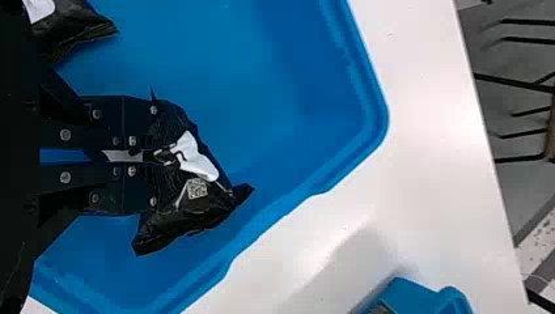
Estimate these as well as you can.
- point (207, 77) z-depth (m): 0.23
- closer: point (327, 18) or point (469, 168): point (327, 18)
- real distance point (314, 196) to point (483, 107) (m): 1.68
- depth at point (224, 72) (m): 0.23
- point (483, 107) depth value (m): 1.54
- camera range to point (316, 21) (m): 0.19
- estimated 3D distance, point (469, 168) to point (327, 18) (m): 0.33
